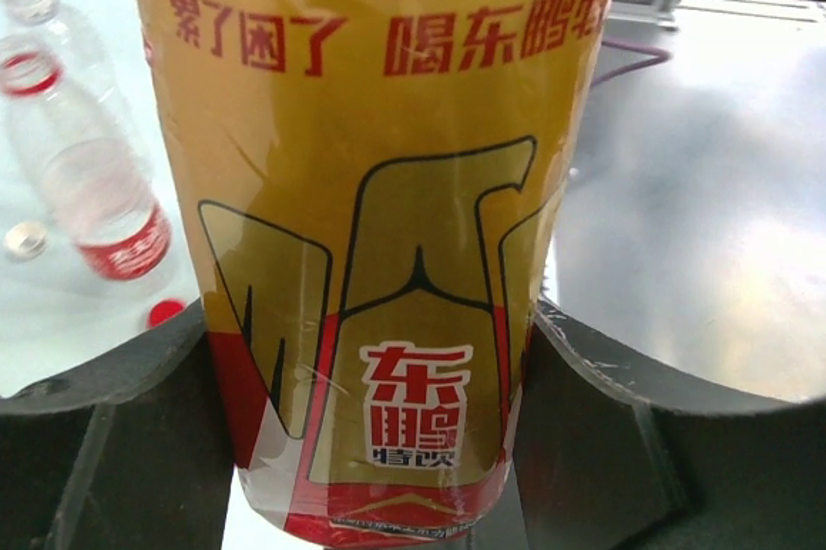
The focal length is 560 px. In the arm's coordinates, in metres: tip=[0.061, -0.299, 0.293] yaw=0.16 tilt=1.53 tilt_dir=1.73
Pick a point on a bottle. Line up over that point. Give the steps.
Bottle: pixel (71, 148)
Where the gripper would land: (368, 496)
Gap right in the image ≈ -0.179 m
Gap up in the image ≈ 0.152 m
Image right, in the arm's axes = (cos(yaw), sin(yaw)) = (cos(0.16), sin(0.16)) = (0.987, 0.159)
Image up, in the arm's axes = (-sin(yaw), cos(yaw)) = (-0.159, 0.987)
Move = gap right × image right + gap up × image up = -0.179 × (0.987, 0.159) + 0.152 × (-0.159, 0.987) = (-0.201, 0.122) m
Target = tip + move = (0.061, -0.299) + (-0.201, 0.122) = (-0.140, -0.177) m
Distance to move = √((-0.201)² + 0.122²) = 0.235 m
Lined up before moving (within 0.02 m)? 0.235 ≥ 0.02, so no
